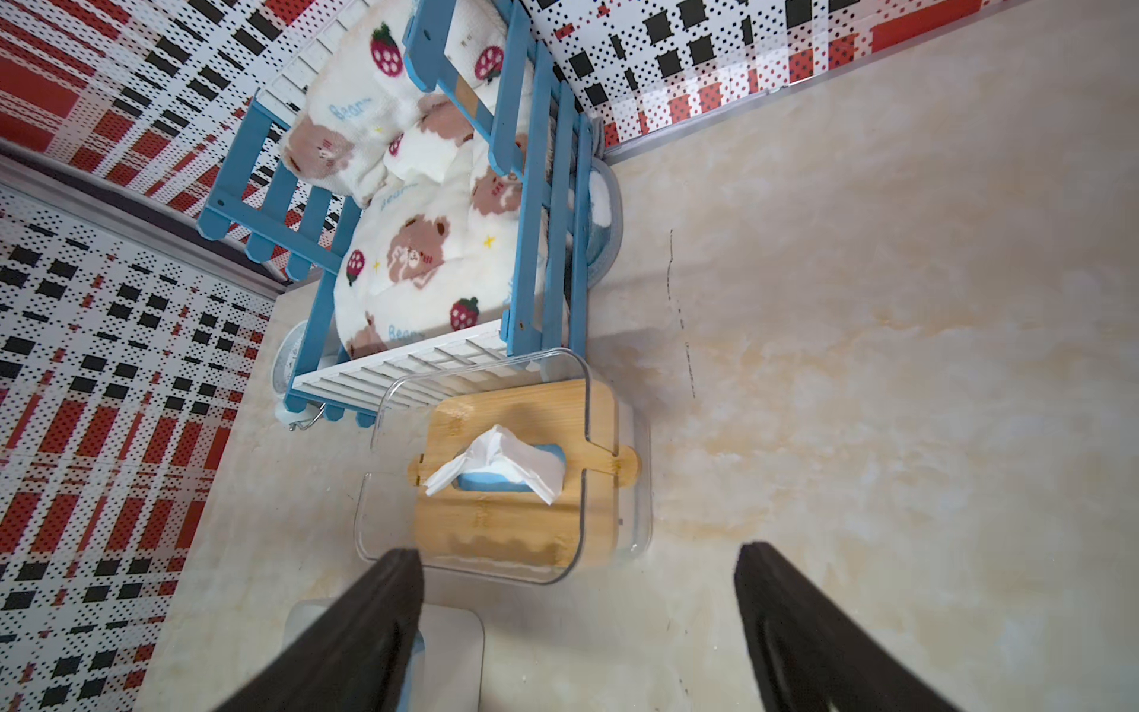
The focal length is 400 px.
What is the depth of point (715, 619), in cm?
24.9
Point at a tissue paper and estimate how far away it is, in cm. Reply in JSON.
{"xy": [496, 453], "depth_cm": 25.3}
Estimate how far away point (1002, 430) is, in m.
0.214
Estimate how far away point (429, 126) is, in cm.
40.4
